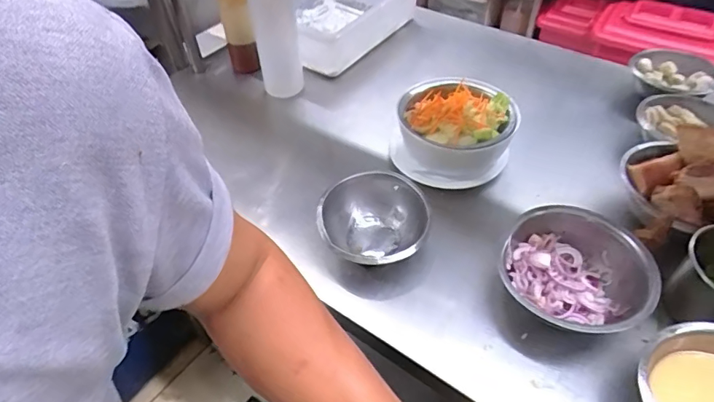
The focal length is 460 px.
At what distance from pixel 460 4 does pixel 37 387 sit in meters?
2.379

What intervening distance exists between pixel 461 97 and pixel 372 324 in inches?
15.14

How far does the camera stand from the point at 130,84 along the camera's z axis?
8.44 inches

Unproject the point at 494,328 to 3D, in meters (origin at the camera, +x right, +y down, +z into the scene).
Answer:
(0.169, 0.156, 0.570)

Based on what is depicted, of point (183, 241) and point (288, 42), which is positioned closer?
point (183, 241)

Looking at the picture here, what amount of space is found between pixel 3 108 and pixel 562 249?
589 mm

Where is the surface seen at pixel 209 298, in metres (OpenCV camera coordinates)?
(-0.127, 0.083, 0.398)

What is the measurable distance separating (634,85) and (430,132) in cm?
47.5

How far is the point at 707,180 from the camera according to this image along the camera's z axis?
1.923 ft

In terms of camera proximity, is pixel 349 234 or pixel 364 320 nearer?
pixel 364 320

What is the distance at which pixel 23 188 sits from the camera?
0.179 metres

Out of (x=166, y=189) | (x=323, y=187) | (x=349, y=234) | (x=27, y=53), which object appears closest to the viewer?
(x=27, y=53)

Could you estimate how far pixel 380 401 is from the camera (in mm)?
362

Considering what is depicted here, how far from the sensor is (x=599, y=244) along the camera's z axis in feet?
1.930

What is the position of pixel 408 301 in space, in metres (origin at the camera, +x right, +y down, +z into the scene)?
(0.066, 0.130, 0.600)

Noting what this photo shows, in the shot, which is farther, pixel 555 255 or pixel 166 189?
pixel 555 255

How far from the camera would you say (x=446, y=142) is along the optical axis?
2.198 feet

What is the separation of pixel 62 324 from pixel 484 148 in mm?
567

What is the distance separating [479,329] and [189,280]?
0.387m

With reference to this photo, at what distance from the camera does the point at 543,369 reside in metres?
0.531

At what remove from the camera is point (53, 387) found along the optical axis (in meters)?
0.211

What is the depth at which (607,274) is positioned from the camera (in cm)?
57.2

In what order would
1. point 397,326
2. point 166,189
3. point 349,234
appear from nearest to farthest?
point 166,189 → point 397,326 → point 349,234
